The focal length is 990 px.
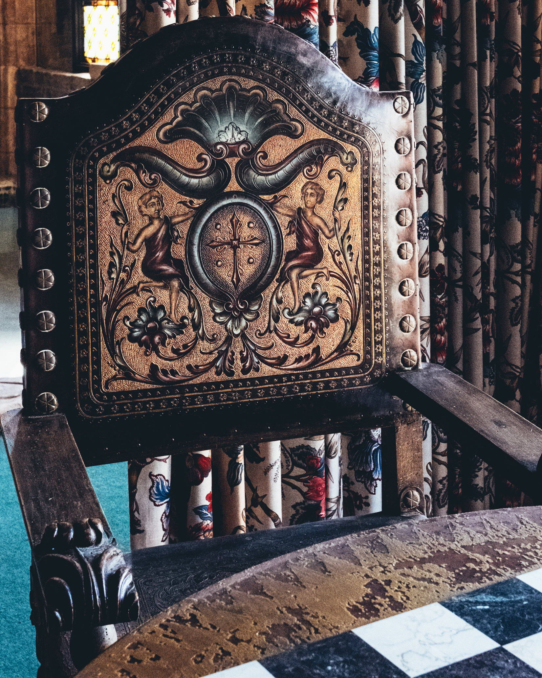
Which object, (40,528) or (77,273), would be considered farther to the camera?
(77,273)

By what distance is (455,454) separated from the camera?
2.15 metres

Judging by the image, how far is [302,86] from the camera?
1.38 m

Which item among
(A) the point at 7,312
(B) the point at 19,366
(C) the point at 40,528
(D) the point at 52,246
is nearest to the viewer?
(C) the point at 40,528

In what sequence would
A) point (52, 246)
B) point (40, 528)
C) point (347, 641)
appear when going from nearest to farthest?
point (347, 641), point (40, 528), point (52, 246)

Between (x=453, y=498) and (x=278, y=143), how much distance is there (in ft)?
3.53

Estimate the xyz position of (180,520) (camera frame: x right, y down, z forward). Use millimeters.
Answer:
(-163, 326, 1780)

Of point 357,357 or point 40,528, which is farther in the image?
point 357,357

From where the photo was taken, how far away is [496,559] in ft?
2.77

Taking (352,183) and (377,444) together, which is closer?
(352,183)

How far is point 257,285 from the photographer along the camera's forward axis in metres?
1.39

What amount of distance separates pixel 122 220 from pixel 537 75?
3.70 feet

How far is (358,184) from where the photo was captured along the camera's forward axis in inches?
56.0

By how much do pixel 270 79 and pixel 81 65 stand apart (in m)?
6.45

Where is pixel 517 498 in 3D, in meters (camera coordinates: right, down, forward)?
(0.54, 0.35, 2.16)

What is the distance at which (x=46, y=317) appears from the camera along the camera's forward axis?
129 centimetres

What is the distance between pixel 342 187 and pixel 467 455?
930 mm

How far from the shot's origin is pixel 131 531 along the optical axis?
1691mm

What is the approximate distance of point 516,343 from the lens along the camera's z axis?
2122 millimetres

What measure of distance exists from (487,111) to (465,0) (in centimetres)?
22

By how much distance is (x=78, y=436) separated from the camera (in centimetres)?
132

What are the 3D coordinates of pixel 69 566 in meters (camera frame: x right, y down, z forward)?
(-0.18, 0.20, 0.87)

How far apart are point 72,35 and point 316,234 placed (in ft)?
22.4
